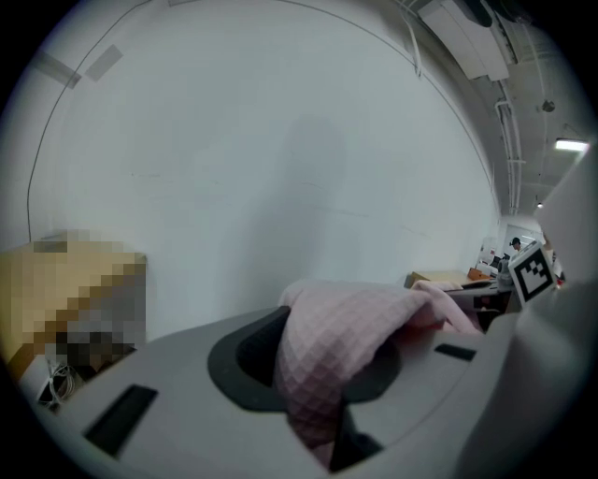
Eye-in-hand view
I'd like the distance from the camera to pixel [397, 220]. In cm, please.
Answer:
57 centimetres or so.
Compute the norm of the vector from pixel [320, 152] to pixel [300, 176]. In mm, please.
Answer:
Estimated: 109 millimetres.
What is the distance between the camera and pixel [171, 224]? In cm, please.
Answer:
37 centimetres or so.
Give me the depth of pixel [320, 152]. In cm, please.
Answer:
Estimated at 42 centimetres.
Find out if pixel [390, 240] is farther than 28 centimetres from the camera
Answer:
Yes
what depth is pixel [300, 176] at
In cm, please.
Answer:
Around 43 centimetres.
